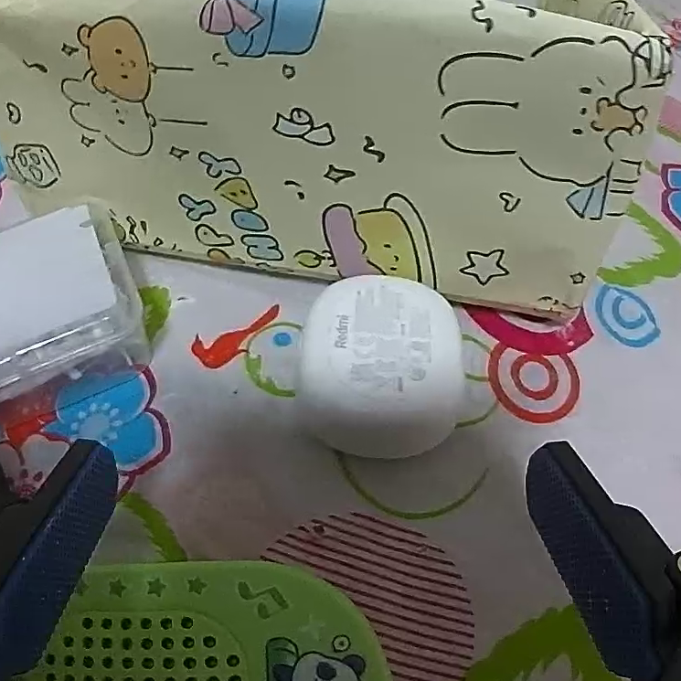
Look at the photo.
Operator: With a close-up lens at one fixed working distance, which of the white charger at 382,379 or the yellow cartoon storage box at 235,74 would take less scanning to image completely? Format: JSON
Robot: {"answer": "the white charger"}
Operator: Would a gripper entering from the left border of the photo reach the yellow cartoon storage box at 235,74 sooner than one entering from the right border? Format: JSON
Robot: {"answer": "yes"}
